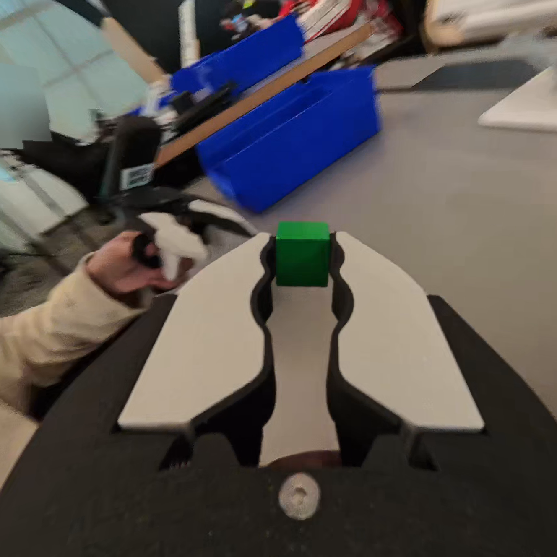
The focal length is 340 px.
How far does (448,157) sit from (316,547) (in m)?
0.471

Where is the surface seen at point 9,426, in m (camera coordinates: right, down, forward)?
(-0.266, 0.146, 0.370)

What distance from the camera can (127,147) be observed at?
358 millimetres

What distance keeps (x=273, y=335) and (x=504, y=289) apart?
0.680ft

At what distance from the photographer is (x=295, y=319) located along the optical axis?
34.0cm

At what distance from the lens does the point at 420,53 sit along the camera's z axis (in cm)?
135.2

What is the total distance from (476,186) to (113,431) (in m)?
0.400

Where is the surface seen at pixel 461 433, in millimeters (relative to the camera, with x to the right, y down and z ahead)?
(34, 28, 61)

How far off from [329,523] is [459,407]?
3.4 cm

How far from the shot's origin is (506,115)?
411 millimetres

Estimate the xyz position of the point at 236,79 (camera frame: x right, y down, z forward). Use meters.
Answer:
(-0.108, -0.550, 0.914)

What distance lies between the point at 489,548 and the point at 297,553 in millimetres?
25

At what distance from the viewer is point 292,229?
5.06 inches

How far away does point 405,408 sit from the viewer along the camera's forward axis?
0.065 meters

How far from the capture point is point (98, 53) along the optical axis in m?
4.186

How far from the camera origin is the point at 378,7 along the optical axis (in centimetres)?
124.4

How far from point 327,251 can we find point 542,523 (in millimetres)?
91

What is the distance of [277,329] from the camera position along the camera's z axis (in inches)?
13.48
